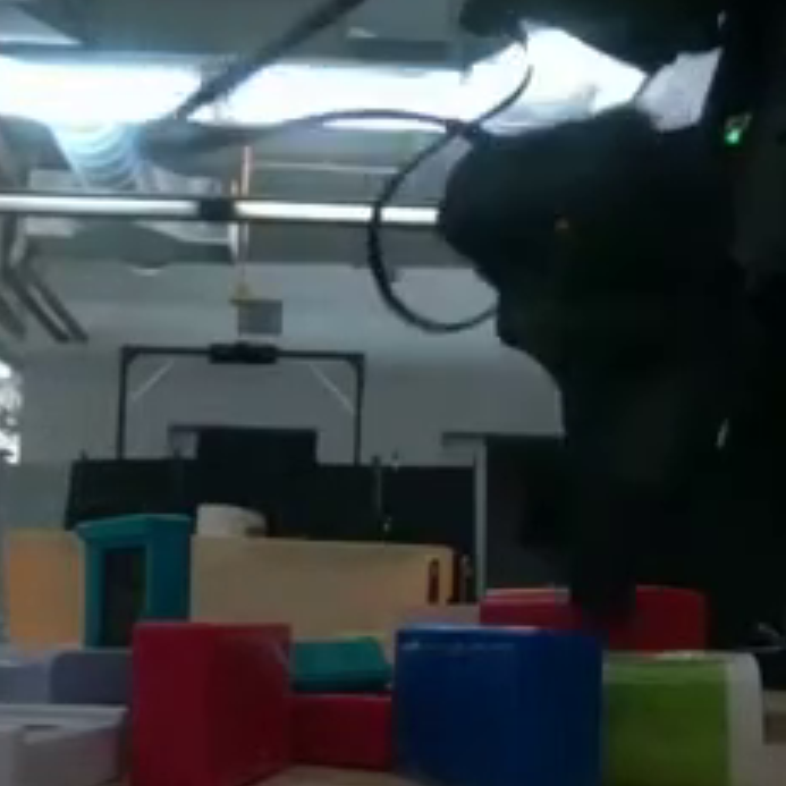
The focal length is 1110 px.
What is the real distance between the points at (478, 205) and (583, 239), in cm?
2.6
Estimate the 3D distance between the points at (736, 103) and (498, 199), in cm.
9.4
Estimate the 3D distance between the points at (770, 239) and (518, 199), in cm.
7.6
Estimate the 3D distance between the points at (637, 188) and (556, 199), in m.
0.018
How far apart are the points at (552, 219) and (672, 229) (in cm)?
2.5
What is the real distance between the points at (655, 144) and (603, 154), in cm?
1.0
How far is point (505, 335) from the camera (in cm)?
35.1
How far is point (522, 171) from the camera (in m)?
0.248
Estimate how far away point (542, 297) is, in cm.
33.4
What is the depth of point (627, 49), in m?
0.310
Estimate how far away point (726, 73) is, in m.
0.308
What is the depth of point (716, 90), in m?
0.310
